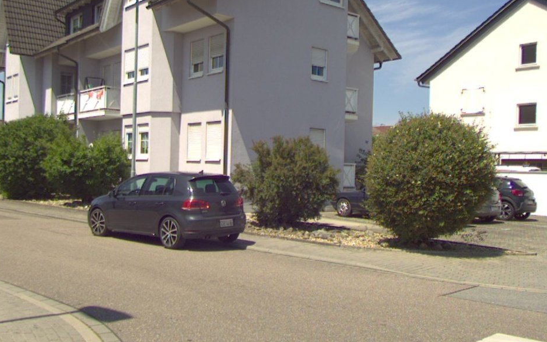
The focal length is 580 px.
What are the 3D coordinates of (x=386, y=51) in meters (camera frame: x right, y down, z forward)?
(4.99, -5.14, 26.78)

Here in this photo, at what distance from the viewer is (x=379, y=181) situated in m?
11.6

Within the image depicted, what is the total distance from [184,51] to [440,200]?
12.7m

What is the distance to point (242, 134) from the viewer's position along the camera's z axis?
62.6ft

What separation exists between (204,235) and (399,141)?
4.07m

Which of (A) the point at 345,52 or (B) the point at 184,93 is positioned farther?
(A) the point at 345,52

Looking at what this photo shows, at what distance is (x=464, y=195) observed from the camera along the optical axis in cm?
1092

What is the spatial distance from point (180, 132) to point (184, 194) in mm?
10277

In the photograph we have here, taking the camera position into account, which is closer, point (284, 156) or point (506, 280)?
point (506, 280)

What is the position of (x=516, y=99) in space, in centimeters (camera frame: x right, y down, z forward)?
(1181, -336, 3003)

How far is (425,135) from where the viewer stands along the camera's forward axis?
11155mm

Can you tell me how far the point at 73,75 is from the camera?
2787cm

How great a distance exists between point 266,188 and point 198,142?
21.5 feet

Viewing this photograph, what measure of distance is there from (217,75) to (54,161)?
6.43 meters

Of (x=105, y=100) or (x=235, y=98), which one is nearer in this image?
(x=235, y=98)

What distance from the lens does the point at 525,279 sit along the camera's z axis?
919cm

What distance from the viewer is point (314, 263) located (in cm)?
1008

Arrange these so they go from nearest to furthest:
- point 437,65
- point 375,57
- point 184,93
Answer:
point 184,93
point 375,57
point 437,65

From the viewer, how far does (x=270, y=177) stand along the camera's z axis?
14.2m

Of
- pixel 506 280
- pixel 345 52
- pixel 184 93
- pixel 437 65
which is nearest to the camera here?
pixel 506 280

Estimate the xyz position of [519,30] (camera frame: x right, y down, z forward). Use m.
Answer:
(11.92, -6.63, 29.91)

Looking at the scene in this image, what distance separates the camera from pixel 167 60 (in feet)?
67.9

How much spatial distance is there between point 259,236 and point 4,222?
22.4 feet
